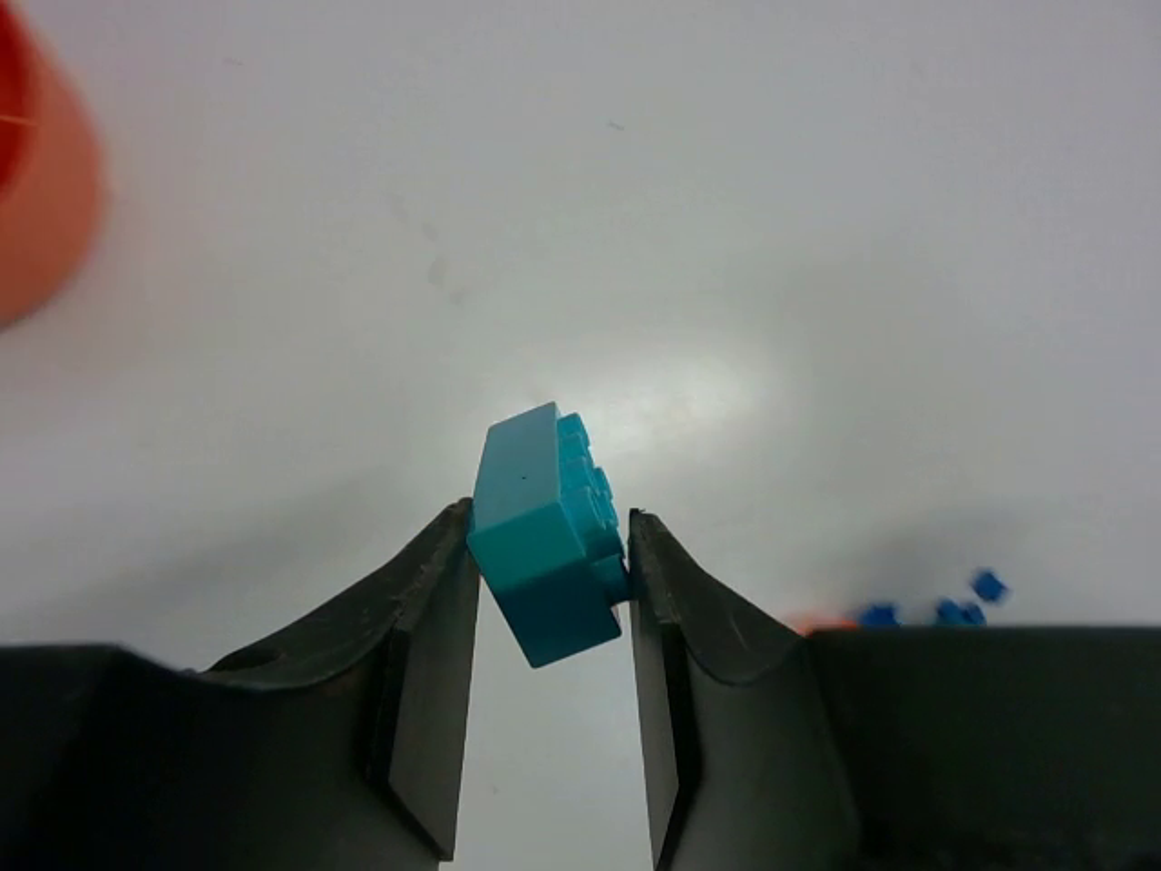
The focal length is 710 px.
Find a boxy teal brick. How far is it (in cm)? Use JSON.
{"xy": [546, 545], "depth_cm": 13.4}
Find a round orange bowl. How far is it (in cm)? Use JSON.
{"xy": [49, 162], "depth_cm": 26.0}
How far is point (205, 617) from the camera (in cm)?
33.6
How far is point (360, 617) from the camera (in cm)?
8.9
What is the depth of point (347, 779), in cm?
6.7
